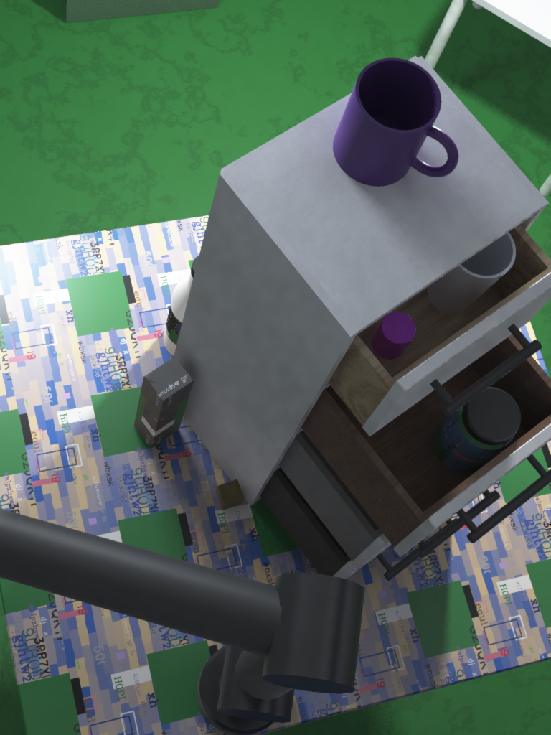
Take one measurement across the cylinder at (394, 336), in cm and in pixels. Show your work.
Actual size: about 3.4 cm
Endpoints: (379, 326), (408, 345)
Apparent size = sqrt((408 - 379)^2 + (345 - 326)^2) = 35 px
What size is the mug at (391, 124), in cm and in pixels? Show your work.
Actual size: about 11.5 cm
Endpoints: (381, 59), (400, 180)
Apparent size = sqrt((400 - 381)^2 + (180 - 59)^2) = 122 px
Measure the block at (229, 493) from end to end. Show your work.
Actual size: about 3.2 cm
Endpoints: (225, 483), (234, 506)
Apparent size = sqrt((234 - 225)^2 + (506 - 483)^2) = 25 px
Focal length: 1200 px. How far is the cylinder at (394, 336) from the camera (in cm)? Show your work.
Distance = focal length * actual size / apparent size = 1200 * 3.4 / 35 = 116.6 cm
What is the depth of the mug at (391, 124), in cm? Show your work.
Distance = focal length * actual size / apparent size = 1200 * 11.5 / 122 = 113.1 cm
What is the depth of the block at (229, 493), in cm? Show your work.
Distance = focal length * actual size / apparent size = 1200 * 3.2 / 25 = 153.6 cm
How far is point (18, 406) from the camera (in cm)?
158.6
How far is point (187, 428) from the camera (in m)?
1.62
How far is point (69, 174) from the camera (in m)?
2.63
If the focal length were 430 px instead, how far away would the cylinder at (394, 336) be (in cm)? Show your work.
Distance = focal length * actual size / apparent size = 430 * 3.4 / 35 = 41.8 cm
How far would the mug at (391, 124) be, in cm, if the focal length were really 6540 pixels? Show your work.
Distance = focal length * actual size / apparent size = 6540 * 11.5 / 122 = 616.5 cm
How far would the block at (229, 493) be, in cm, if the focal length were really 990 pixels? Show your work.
Distance = focal length * actual size / apparent size = 990 * 3.2 / 25 = 126.7 cm
